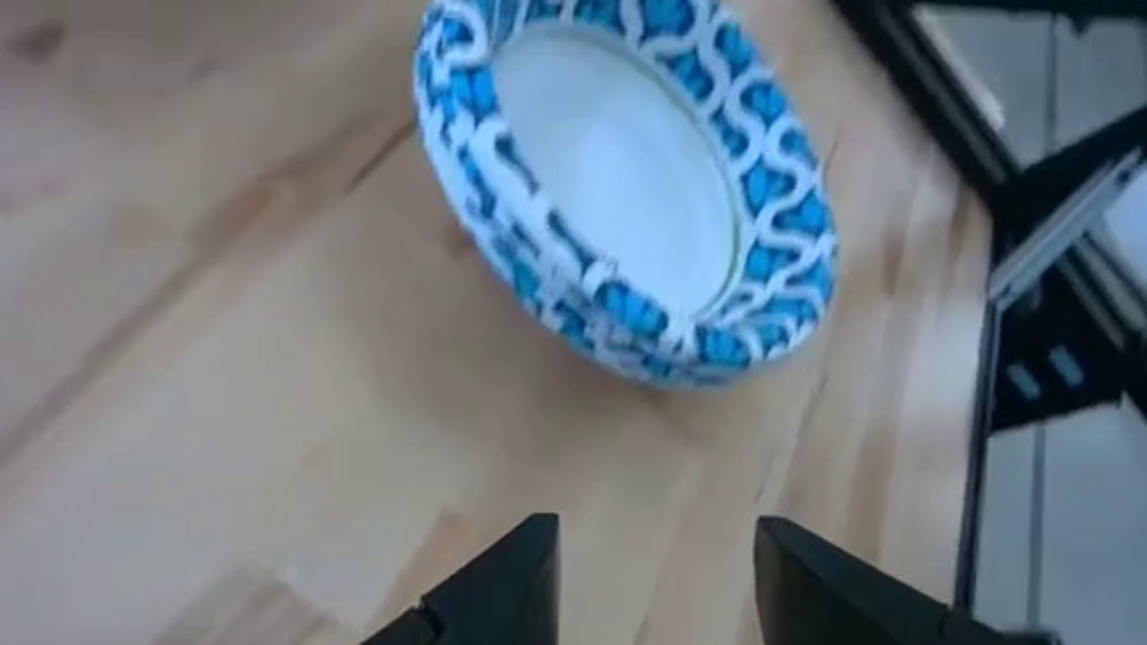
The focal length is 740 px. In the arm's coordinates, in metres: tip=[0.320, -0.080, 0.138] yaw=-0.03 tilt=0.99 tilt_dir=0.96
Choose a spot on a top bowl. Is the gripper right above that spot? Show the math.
Top bowl: pixel (623, 158)
Spot straight below the gripper: (317, 641)
Offset right in the picture: about 0.088 m
Offset up in the picture: about 0.204 m
Picture right, in the arm's axes = (cos(yaw), sin(yaw)) = (cos(-0.03), sin(-0.03)) = (1.000, -0.030)
Picture up, in the arm's axes = (-sin(yaw), cos(yaw)) = (0.030, 1.000)
Move = offset right * picture right + offset up * picture up = 0.088 * (1.000, -0.030) + 0.204 * (0.030, 1.000) = (0.094, 0.201) m
New position = tip + move = (0.320, -0.080) + (0.094, 0.201) = (0.414, 0.121) m
Distance to move = sqrt(0.094^2 + 0.201^2) = 0.222 m
Lined up (within 0.02 m)? 0.222 >= 0.02, so no
